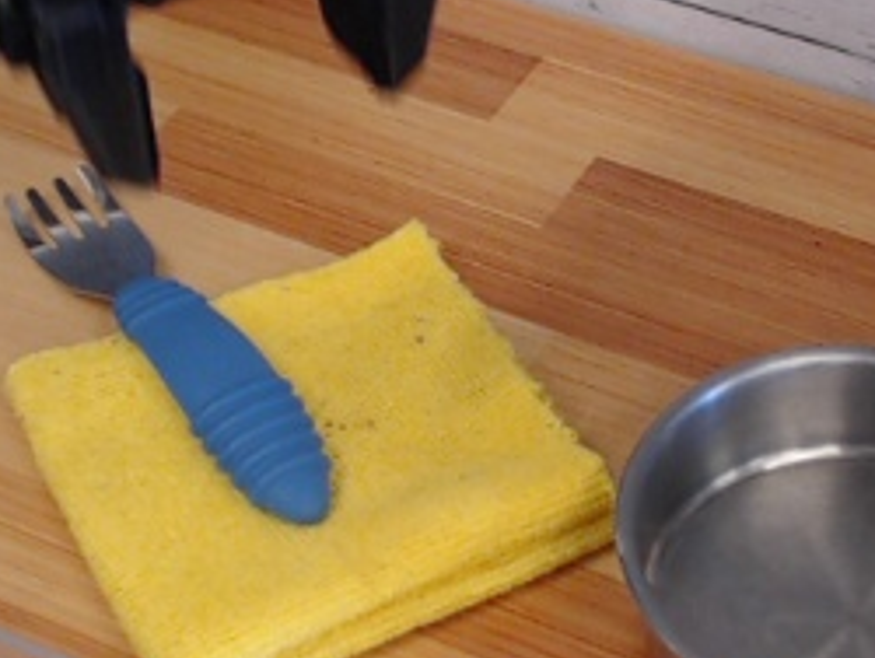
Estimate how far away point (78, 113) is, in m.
0.379
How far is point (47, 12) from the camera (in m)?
0.362
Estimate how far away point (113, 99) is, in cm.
38.0
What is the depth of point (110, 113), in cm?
38.2
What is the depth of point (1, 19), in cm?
36.6
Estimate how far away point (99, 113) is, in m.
0.381
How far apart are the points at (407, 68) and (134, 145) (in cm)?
5.8
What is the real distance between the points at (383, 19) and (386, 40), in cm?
0.5
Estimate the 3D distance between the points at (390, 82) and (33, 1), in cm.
8.1
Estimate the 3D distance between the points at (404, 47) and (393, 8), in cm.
1.1
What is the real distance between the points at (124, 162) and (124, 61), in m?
0.025
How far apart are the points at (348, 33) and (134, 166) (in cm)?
5.8
